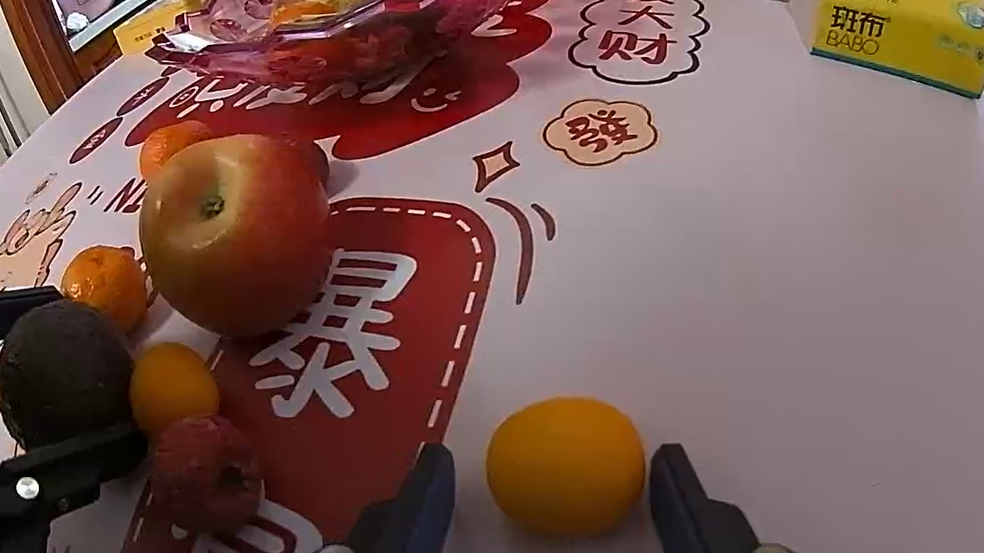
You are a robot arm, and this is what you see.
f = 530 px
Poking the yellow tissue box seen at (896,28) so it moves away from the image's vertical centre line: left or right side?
left
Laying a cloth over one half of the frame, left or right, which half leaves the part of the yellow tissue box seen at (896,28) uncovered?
left
